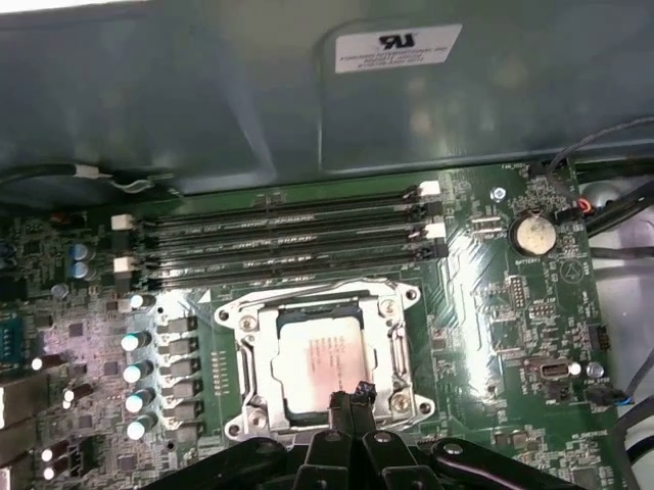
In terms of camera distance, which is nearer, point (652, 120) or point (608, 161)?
point (652, 120)

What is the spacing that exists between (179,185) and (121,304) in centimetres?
6.7

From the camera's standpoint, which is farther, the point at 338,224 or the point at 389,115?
the point at 338,224

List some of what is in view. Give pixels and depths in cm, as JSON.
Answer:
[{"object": "white printed sticker", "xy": [398, 46], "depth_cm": 10.1}]

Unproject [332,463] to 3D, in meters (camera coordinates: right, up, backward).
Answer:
(0.002, -0.050, -0.094)

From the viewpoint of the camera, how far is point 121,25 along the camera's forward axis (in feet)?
0.276

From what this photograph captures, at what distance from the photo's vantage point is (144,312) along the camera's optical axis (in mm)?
205

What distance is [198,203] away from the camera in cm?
21.0

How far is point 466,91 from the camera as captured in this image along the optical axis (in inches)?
5.14

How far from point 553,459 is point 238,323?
17.1 centimetres

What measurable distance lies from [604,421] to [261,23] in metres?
0.235

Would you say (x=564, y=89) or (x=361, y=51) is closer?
(x=361, y=51)

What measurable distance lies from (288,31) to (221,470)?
0.104 meters

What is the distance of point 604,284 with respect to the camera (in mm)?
223

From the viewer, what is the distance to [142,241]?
198 mm

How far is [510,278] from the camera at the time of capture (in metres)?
0.208

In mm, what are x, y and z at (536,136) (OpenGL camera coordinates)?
(96, 52, -183)

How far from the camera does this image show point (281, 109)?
131 millimetres
